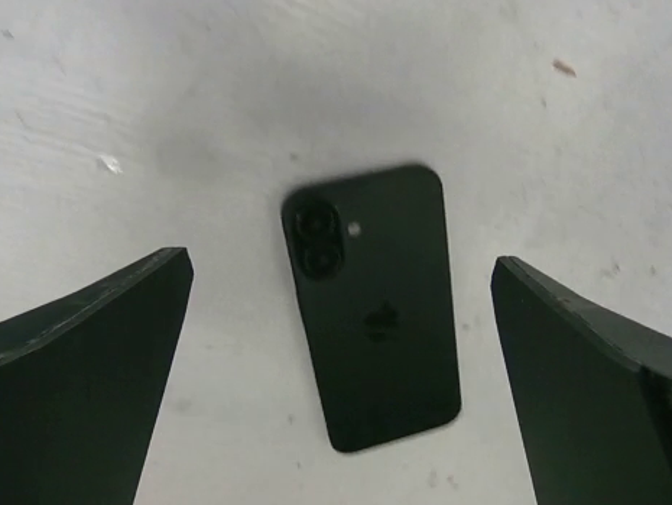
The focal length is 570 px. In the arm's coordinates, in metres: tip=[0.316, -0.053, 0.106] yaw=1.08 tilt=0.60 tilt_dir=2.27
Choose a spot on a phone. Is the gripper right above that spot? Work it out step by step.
Phone: at (366, 236)
Spot straight below the gripper: (292, 168)
Offset right in the picture ≈ 0.030 m
Offset up in the picture ≈ -0.031 m
Picture right, in the arm's axes = (cos(yaw), sin(yaw)) = (cos(1.08), sin(1.08)) = (0.471, 0.882)
Picture up, in the arm's axes = (-sin(yaw), cos(yaw)) = (-0.882, 0.471)
Move = offset right × picture right + offset up × picture up = 0.030 × (0.471, 0.882) + (-0.031) × (-0.882, 0.471) = (0.041, 0.012) m
New position = tip + move = (0.316, -0.053) + (0.041, 0.012) = (0.357, -0.041) m
Distance to move = √(0.041² + 0.012²) = 0.043 m
Lined up (within 0.02 m)? 0.043 ≥ 0.02, so no
